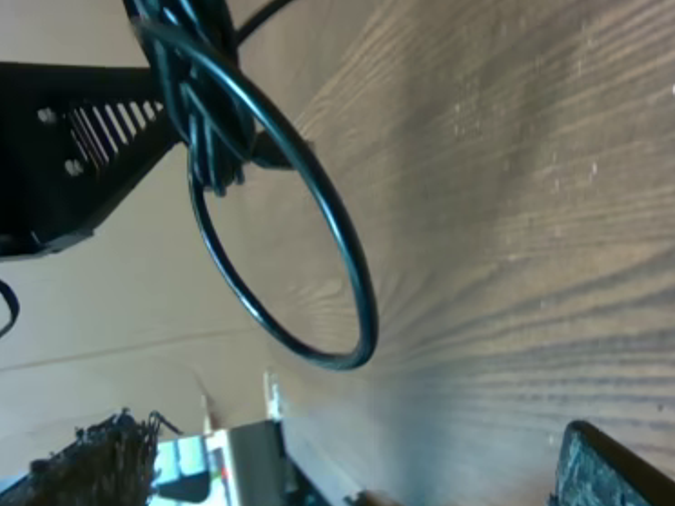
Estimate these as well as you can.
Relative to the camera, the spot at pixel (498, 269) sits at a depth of 0.281 meters.
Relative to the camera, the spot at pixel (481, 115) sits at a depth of 0.271 meters.
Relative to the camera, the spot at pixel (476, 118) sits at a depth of 0.277 meters.
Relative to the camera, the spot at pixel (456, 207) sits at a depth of 0.310 meters.
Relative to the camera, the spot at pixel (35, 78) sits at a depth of 0.215 meters.
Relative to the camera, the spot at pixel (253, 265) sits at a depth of 0.985 meters.
